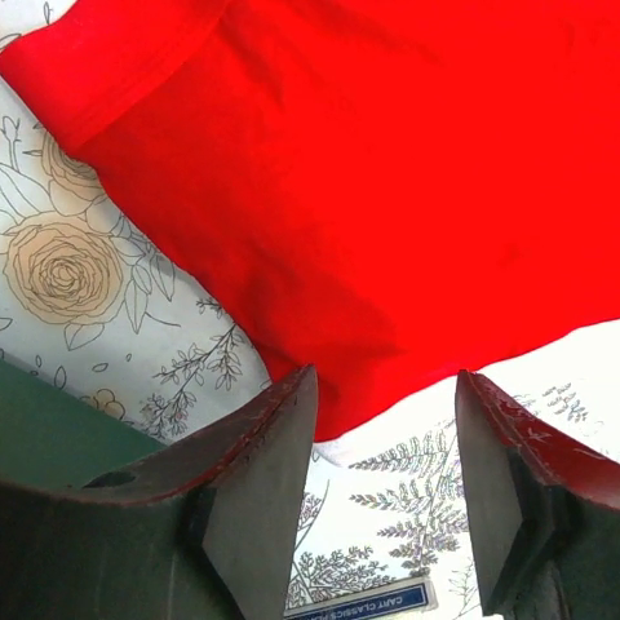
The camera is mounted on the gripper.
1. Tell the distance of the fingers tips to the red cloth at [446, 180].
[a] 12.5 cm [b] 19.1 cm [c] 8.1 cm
c
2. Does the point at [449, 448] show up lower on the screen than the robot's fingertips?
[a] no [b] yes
b
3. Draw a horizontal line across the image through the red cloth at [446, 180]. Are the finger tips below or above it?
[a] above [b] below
b
